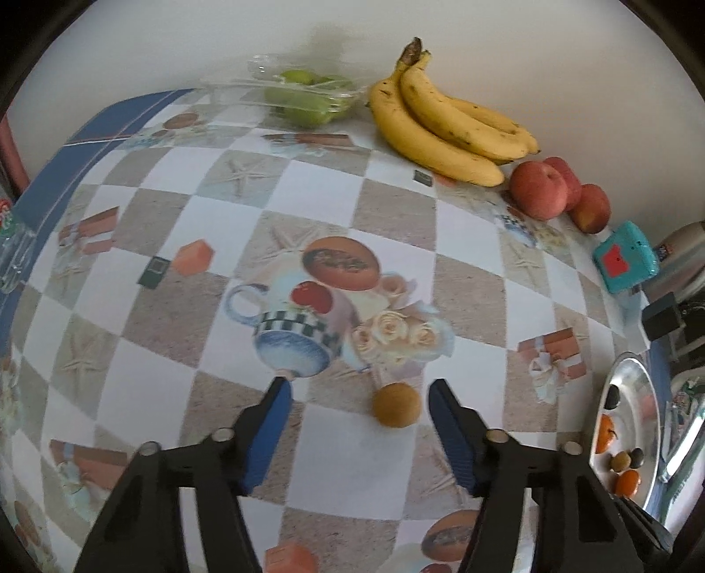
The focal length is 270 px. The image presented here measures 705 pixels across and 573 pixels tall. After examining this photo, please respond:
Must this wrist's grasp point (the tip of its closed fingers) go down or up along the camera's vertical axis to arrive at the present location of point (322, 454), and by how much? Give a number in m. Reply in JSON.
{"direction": "down", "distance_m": 0.044}

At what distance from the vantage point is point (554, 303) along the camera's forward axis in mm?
212

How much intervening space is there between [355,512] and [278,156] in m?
0.276

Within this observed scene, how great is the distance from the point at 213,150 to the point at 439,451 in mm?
309

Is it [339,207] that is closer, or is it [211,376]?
[211,376]

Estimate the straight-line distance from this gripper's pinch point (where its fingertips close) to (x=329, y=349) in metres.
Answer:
0.033

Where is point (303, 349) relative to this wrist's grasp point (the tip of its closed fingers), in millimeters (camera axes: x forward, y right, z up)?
(24, -31, 12)

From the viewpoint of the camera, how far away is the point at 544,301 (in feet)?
0.687

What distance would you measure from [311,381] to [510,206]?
11.03 inches

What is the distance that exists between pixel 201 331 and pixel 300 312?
0.064 meters

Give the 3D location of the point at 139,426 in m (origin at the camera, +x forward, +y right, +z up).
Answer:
(0.111, -0.130, -0.070)

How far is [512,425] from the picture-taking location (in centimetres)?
15.9

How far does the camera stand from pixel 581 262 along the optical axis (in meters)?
0.261

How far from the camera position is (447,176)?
245mm

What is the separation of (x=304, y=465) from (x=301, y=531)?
1.65 inches

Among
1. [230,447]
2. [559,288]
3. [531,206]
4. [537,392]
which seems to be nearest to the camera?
[230,447]

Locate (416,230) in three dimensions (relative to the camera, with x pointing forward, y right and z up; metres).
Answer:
(0.204, 0.047, 0.063)

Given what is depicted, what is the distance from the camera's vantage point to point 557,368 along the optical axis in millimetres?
185

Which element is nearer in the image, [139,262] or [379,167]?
[139,262]

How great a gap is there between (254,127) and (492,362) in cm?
32.2

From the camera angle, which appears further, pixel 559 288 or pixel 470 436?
pixel 559 288

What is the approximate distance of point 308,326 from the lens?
0.525 feet

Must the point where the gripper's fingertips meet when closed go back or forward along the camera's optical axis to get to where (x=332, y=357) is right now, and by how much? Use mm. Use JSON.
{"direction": "forward", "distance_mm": 25}

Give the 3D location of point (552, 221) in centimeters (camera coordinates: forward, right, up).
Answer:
(27.8, 26.0, 11.9)

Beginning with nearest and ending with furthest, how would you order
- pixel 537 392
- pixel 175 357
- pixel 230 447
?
1. pixel 230 447
2. pixel 175 357
3. pixel 537 392

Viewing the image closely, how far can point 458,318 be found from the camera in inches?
7.17

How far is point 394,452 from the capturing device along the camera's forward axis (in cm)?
14.0
